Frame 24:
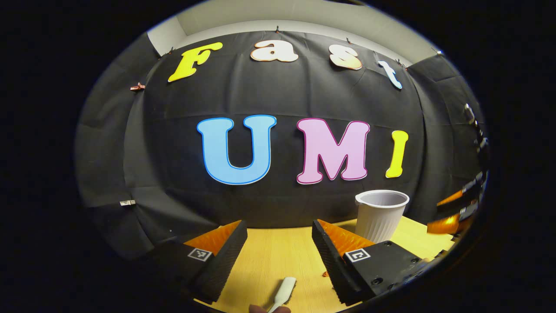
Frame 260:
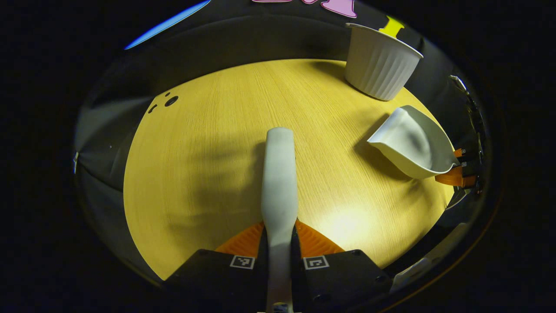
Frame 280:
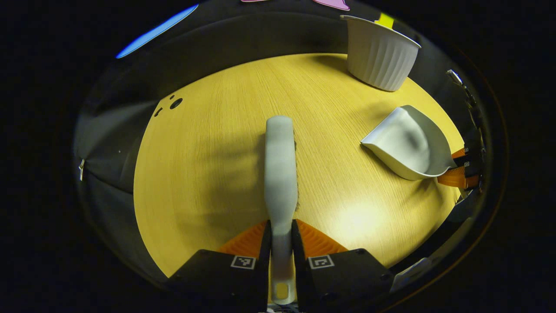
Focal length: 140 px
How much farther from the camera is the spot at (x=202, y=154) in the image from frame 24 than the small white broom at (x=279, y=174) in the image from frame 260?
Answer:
40.4 cm.
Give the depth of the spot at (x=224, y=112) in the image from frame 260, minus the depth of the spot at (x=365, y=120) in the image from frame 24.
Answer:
-31.3 cm.
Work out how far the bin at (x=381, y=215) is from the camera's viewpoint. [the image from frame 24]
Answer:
34.2 cm.
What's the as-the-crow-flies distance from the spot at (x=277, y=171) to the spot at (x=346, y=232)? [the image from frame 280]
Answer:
12.9 cm.
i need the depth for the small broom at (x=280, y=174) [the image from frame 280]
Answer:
13.0 cm.
